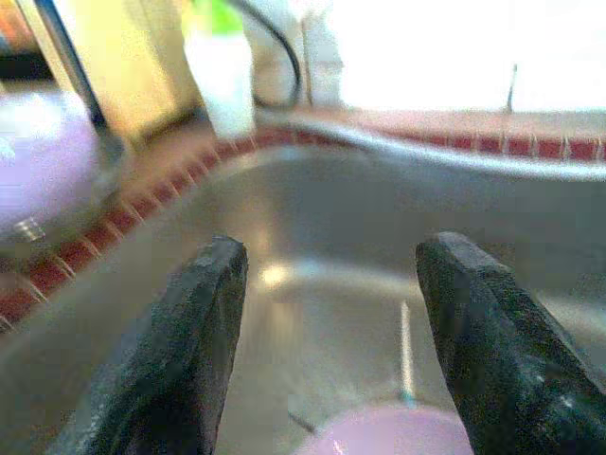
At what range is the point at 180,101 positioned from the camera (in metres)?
0.361

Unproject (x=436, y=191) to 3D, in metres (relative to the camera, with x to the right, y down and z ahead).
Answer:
(0.103, -0.024, 0.291)

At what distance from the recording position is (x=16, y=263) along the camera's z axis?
0.200 metres

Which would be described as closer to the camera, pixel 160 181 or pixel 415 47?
pixel 160 181

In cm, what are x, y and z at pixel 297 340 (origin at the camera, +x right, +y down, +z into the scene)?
(-0.3, 10.2, 32.9)

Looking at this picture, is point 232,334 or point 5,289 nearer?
point 232,334

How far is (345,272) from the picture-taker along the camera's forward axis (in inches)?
14.31

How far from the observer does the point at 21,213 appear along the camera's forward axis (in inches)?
7.78

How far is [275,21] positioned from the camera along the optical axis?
1.182 feet

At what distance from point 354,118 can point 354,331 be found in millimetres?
186

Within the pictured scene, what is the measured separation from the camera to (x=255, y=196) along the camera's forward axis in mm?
335

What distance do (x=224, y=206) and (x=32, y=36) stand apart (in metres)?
0.183

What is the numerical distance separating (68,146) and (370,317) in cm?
26.3

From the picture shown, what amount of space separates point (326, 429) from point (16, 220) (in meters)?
0.233

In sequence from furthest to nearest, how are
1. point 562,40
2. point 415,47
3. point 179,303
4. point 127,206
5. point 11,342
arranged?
point 415,47 > point 562,40 > point 127,206 > point 11,342 > point 179,303

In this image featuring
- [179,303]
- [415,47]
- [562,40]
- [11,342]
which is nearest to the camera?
[179,303]

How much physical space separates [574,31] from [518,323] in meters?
0.321

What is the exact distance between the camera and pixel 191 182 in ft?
0.975

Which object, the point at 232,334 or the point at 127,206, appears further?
the point at 127,206

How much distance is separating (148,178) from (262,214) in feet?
0.342

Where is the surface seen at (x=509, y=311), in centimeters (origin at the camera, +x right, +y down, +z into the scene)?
(3.5, 1.5, 6.4)

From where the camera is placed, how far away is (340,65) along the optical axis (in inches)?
14.22

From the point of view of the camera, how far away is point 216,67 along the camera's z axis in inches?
11.69
